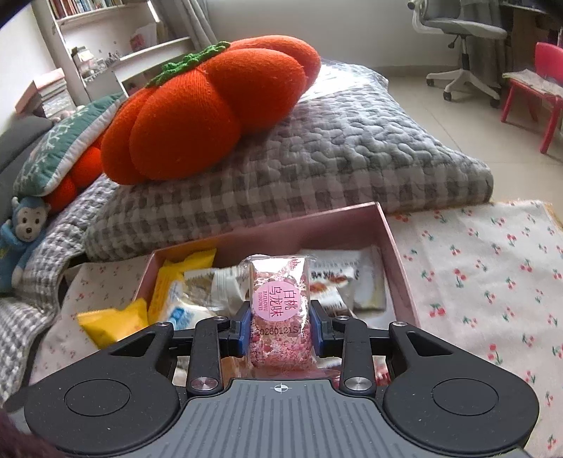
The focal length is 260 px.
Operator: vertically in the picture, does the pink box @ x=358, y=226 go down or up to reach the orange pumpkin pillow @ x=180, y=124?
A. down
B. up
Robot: B
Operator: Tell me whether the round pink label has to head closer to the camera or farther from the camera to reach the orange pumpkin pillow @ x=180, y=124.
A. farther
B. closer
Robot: A
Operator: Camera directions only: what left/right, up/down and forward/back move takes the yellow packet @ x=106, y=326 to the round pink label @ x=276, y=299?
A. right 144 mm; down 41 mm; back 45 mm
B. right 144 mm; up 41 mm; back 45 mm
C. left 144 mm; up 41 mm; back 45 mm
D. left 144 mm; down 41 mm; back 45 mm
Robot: B
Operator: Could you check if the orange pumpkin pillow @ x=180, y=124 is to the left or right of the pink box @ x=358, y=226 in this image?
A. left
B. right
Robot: A
